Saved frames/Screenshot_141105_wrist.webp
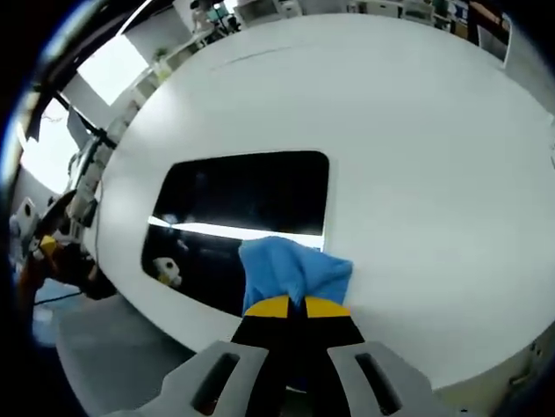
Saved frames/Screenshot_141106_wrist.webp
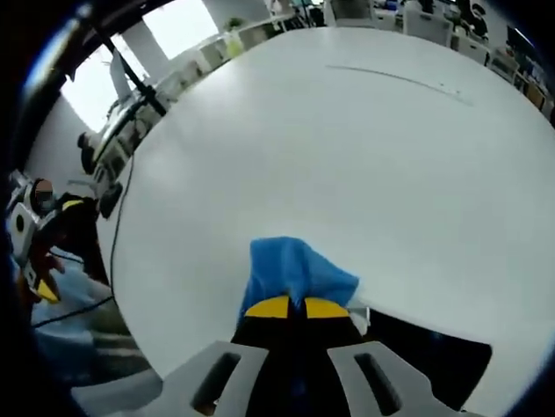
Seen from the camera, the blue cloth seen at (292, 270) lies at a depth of 110 mm.
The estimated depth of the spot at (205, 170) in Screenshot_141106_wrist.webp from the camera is 238 mm.
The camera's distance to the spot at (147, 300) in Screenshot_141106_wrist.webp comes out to 176 mm.
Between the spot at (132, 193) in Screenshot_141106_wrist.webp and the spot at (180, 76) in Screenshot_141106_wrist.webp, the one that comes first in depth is the spot at (132, 193) in Screenshot_141106_wrist.webp.
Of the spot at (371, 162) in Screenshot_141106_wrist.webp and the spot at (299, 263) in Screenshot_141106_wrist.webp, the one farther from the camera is the spot at (371, 162) in Screenshot_141106_wrist.webp.
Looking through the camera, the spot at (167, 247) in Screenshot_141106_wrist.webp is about 200 mm away.
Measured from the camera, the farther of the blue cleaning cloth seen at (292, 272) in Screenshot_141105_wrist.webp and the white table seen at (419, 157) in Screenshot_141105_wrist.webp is the white table.
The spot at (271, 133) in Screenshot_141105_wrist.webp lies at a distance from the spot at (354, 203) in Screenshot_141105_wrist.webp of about 122 mm.
